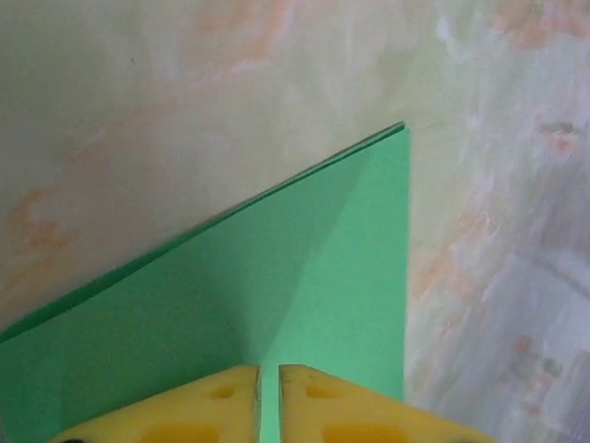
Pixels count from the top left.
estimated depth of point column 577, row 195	28.8 centimeters.
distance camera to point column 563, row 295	31.7 centimeters.
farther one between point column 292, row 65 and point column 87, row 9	Point column 292, row 65.
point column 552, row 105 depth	21.4 centimeters.
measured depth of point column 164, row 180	7.3 centimeters.
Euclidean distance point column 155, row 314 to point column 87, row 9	4.4 centimeters.
